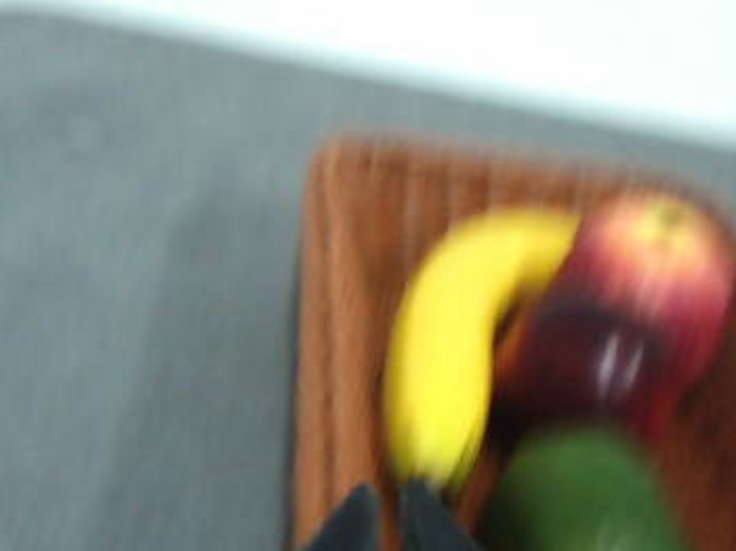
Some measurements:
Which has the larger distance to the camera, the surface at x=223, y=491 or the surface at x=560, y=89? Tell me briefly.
That would be the surface at x=560, y=89.
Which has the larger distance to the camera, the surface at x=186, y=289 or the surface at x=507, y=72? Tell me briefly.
That would be the surface at x=507, y=72.
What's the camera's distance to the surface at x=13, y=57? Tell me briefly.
About 25 inches from the camera.
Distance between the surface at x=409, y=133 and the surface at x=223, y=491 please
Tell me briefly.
It's about 15 inches.
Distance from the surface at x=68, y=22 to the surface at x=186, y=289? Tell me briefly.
roughly 15 inches
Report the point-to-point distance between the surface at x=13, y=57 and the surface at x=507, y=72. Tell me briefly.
They're about 14 inches apart.
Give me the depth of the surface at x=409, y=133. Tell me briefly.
Roughly 26 inches from the viewpoint.
